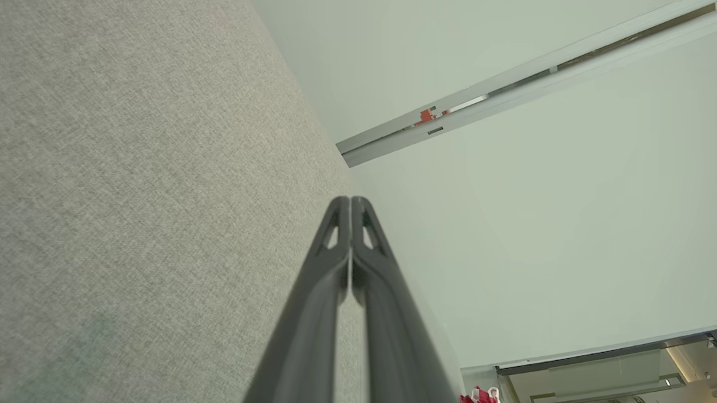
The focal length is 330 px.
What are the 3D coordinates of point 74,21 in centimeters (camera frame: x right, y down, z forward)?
(-14.8, -9.4, 15.2)

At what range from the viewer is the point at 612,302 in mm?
957

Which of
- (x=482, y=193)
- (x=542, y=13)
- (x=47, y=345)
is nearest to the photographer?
(x=47, y=345)

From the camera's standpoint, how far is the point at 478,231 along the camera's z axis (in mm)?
880

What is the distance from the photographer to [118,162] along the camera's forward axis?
0.511 ft

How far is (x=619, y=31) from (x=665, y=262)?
24.61 inches

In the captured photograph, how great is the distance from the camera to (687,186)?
72.6 centimetres

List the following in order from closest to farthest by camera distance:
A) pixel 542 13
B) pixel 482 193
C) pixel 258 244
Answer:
1. pixel 258 244
2. pixel 542 13
3. pixel 482 193

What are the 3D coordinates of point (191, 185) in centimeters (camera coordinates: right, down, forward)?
(-10.1, -1.0, 19.2)

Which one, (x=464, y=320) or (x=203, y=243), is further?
(x=464, y=320)

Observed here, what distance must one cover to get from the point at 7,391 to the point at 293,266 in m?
0.175

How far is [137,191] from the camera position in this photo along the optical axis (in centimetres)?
16.1

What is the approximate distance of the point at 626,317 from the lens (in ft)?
3.229

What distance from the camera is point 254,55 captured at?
0.308 metres

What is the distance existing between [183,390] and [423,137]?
27.00 inches

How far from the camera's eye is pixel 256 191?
0.246 metres

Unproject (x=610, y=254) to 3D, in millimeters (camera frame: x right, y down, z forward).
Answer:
(648, 137, 864)

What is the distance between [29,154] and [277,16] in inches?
24.86

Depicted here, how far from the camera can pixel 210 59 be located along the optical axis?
0.797 feet

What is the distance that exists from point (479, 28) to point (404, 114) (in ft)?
0.712

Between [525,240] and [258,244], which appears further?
[525,240]

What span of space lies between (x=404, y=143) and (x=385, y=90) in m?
0.133

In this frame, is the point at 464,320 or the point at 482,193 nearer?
the point at 482,193
